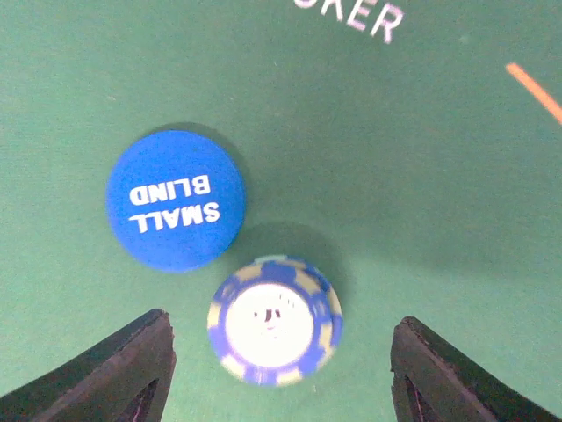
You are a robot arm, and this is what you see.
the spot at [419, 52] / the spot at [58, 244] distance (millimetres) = 144
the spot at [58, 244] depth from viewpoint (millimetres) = 126
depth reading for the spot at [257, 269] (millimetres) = 108
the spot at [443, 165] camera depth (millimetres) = 115
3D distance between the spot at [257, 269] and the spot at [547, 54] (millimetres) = 116
